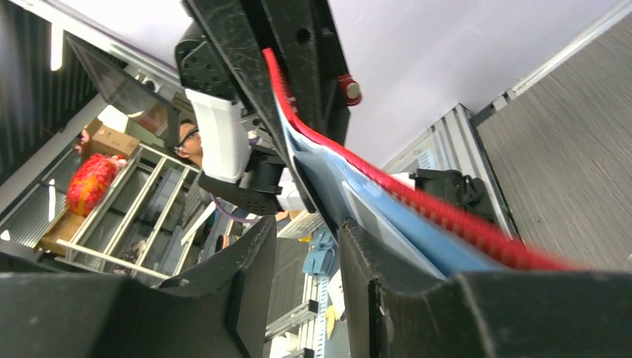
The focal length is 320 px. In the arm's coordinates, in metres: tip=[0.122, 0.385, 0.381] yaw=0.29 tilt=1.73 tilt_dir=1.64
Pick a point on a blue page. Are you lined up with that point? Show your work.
Blue page: pixel (396, 224)
Going straight down, the gripper lands: below the picture
Error right in the picture ≈ 0.041 m
Error up in the picture ≈ -0.033 m, after correcting for the viewing angle (in raw pixels, the point is above the landing spot)
Picture right, in the arm's axes = (cos(yaw), sin(yaw)) = (cos(0.29), sin(0.29)) = (0.958, 0.286)
Picture up, in the arm's axes = (-sin(yaw), cos(yaw)) = (-0.286, 0.958)
Move = error right · picture right + error up · picture up = 0.041 · (0.958, 0.286) + (-0.033) · (-0.286, 0.958) = (0.049, -0.020) m
New position = tip + move = (0.122, 0.385) + (0.049, -0.020) = (0.171, 0.365) m
Distance to move = √(0.049² + (-0.020)²) = 0.053 m
Lined up (within 0.02 m)? 0.053 ≥ 0.02, so no
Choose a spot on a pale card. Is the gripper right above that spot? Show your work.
Pale card: pixel (366, 215)
Going straight down, the gripper lands: below the picture
Error right in the picture ≈ 0.031 m
Error up in the picture ≈ -0.021 m, after correcting for the viewing angle (in raw pixels, the point is above the landing spot)
Picture right, in the arm's axes = (cos(yaw), sin(yaw)) = (cos(0.29), sin(0.29)) = (0.958, 0.286)
Picture up, in the arm's axes = (-sin(yaw), cos(yaw)) = (-0.286, 0.958)
Move = error right · picture right + error up · picture up = 0.031 · (0.958, 0.286) + (-0.021) · (-0.286, 0.958) = (0.036, -0.011) m
New position = tip + move = (0.122, 0.385) + (0.036, -0.011) = (0.158, 0.374) m
Distance to move = √(0.036² + (-0.011)²) = 0.038 m
Lined up (within 0.02 m)? 0.038 ≥ 0.02, so no
